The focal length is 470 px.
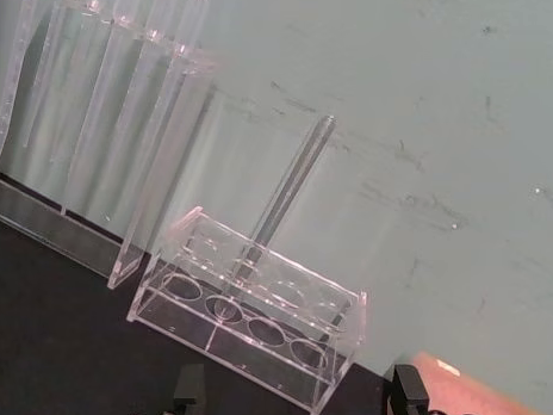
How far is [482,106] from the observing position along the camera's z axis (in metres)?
0.334

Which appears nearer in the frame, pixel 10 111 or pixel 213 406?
pixel 213 406

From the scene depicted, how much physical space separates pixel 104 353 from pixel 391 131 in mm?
252

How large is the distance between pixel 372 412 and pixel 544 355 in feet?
0.489

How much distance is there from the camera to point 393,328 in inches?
15.60

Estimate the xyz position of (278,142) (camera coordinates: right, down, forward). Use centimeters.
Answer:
(0.1, -5.1, 37.3)

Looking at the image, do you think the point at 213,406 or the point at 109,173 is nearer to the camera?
the point at 213,406

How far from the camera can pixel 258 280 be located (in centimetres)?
39.4

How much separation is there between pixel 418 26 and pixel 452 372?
0.856 feet

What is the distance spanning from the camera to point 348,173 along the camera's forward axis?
1.206 feet

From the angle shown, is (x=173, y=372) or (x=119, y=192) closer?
(x=173, y=372)

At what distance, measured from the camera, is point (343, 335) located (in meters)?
0.360

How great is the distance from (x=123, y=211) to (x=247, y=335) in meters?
0.158

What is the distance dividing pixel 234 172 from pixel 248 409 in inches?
7.21

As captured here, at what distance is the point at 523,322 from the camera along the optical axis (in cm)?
37.1

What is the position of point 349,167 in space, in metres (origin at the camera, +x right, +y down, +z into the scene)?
(0.057, -0.031, 0.366)

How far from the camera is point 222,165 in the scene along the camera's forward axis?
15.25 inches

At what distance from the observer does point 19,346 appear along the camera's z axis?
0.880 feet

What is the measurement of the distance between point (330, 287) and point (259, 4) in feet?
0.742

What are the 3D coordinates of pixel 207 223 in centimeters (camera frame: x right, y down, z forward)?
(-5.7, 1.4, 38.9)

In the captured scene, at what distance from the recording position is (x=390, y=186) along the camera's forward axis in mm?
364
